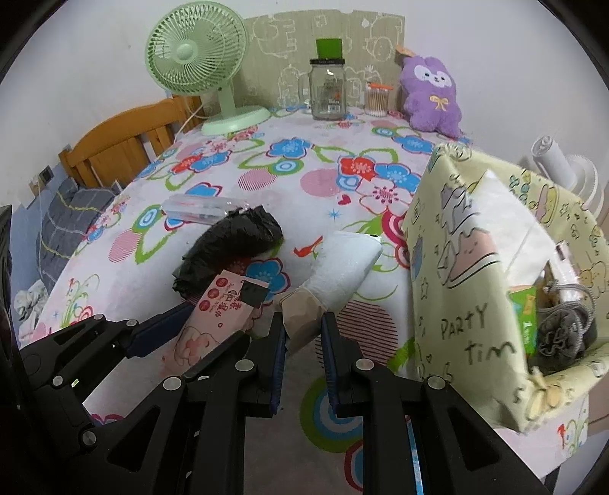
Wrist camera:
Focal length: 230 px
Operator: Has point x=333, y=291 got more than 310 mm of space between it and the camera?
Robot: no
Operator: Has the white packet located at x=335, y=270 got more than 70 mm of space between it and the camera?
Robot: yes
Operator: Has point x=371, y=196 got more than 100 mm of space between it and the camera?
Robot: yes
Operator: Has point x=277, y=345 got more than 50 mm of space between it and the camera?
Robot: yes
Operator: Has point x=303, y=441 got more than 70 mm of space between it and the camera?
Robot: yes
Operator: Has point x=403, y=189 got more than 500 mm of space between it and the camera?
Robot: no
